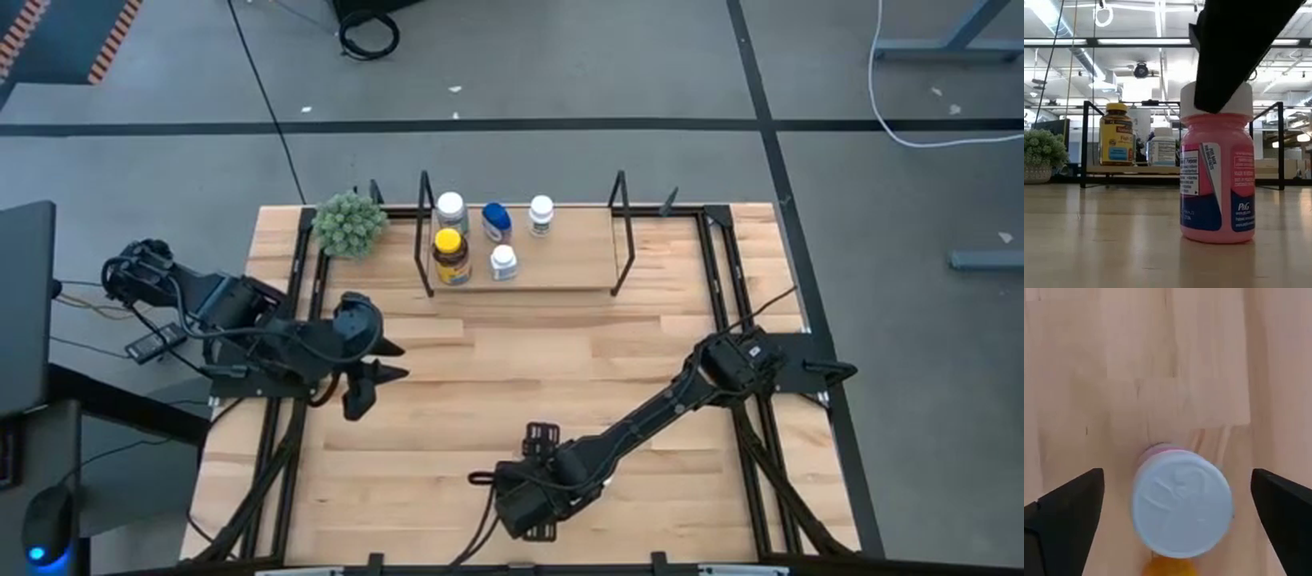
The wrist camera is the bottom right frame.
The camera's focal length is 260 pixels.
For a straight-on approach to the cap at (1181, 508), what lateral and vertical repositioning does the gripper need first?
0.2 cm to the left and 0.2 cm down
Depth estimate for the cap at (1181, 508), please.
Roughly 9.2 cm
